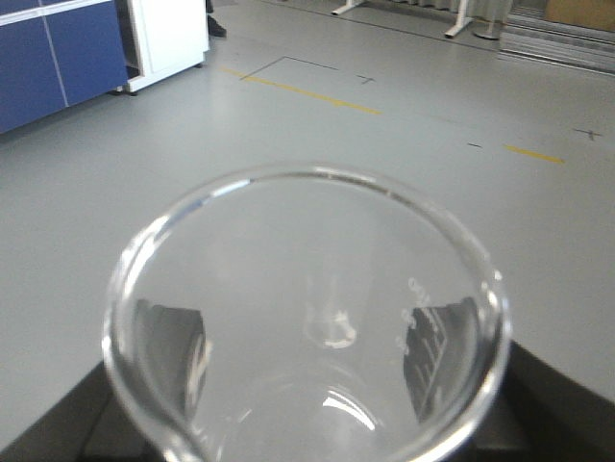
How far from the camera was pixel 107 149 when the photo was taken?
2196mm

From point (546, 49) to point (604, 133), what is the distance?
1.21 meters

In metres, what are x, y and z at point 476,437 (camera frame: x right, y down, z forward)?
(0.033, 0.043, 0.094)

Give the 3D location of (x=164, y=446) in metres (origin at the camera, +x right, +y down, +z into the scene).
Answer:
(-0.027, 0.044, 0.091)

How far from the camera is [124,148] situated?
221.3 cm

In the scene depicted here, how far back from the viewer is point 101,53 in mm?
2395

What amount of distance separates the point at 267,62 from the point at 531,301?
2362 millimetres

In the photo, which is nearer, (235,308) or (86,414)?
(86,414)

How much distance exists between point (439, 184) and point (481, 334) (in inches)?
82.90

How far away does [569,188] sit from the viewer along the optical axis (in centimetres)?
217.5

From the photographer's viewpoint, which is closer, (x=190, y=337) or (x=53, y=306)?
(x=190, y=337)

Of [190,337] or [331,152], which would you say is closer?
[190,337]

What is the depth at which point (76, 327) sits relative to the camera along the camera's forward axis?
1.39 meters

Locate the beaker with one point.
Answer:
[307, 290]

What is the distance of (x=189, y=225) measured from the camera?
0.654 feet

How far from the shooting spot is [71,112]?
8.160ft

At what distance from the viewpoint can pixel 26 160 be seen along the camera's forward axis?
2093 mm

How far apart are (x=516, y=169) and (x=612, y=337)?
99.1cm
